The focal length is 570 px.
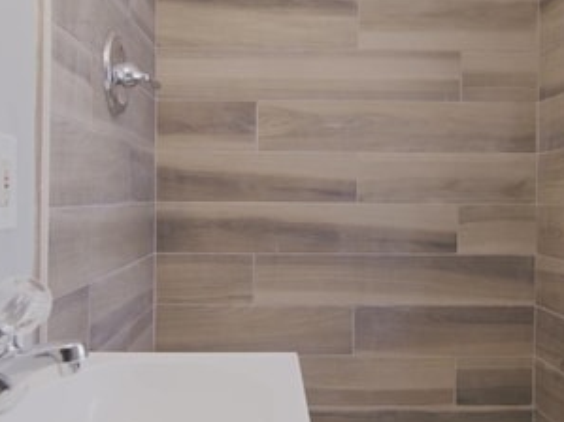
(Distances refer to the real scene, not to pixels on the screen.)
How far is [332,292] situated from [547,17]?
107 centimetres

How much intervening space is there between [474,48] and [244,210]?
0.88 meters

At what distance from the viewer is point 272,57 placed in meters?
1.76

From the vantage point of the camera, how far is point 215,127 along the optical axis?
5.81 feet

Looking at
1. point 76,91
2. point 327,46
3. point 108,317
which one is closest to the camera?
point 76,91

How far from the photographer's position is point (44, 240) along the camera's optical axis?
955 mm

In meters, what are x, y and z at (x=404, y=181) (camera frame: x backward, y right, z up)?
(-1.77, 0.38, 0.09)

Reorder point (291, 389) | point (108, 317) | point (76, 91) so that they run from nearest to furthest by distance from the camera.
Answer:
point (291, 389) < point (76, 91) < point (108, 317)

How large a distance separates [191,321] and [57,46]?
1016mm

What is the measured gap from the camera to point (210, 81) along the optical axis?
177 centimetres

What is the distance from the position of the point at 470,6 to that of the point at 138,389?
1.52m

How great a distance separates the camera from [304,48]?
1760mm

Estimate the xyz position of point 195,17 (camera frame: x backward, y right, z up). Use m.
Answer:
(-1.76, -0.27, 0.60)

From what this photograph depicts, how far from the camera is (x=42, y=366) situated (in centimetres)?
71

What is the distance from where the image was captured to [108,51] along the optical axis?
4.17 feet

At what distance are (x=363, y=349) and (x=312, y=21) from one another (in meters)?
1.03

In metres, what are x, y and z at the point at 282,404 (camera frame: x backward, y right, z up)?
(-0.66, 0.00, -0.22)

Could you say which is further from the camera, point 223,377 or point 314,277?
point 314,277

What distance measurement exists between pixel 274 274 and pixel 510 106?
907 mm

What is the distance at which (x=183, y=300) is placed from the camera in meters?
1.79

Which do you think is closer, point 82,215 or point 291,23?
point 82,215

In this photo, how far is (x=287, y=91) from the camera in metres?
1.76

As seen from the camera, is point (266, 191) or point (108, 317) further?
point (266, 191)
